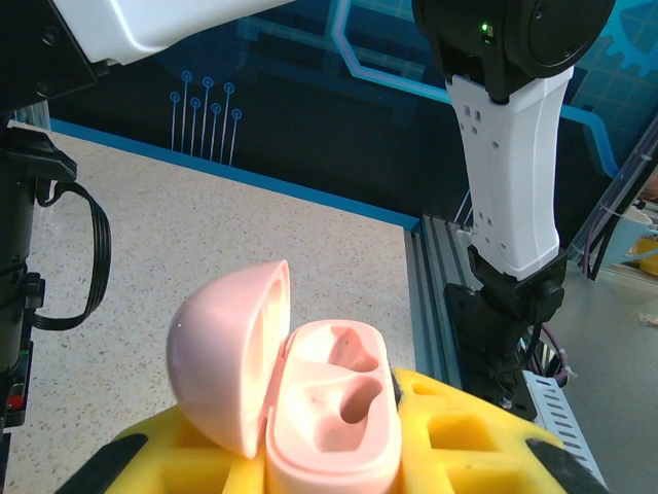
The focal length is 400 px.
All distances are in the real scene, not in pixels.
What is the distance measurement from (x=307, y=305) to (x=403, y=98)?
1.263 ft

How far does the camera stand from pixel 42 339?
34.1 centimetres

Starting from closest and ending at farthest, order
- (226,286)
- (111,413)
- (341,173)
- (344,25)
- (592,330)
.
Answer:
(226,286), (111,413), (592,330), (344,25), (341,173)

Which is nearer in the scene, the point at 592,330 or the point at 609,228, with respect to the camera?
the point at 592,330

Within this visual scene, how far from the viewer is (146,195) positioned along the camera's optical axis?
572 mm

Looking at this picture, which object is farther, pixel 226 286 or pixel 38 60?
pixel 38 60

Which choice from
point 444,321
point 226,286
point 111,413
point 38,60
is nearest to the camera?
point 226,286

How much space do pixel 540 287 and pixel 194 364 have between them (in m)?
0.39

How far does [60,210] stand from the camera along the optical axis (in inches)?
19.46

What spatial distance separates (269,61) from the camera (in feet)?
2.10

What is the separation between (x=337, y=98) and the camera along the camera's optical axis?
25.84 inches

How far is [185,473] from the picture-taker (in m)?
0.06

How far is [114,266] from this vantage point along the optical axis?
0.44 metres

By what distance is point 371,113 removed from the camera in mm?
662

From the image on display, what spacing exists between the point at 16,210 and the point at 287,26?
55.3 cm

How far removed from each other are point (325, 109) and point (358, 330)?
631 mm

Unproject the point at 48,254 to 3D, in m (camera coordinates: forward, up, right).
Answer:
(0.426, -0.009, -0.301)

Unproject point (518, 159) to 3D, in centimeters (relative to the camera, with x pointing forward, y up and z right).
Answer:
(27.3, 6.0, 13.0)

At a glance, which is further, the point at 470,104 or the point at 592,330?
the point at 592,330

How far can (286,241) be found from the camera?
0.56m

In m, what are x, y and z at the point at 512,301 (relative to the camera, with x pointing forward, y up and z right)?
(0.384, -0.053, 0.177)

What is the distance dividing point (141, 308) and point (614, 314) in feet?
2.17

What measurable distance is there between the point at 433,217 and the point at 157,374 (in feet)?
1.80
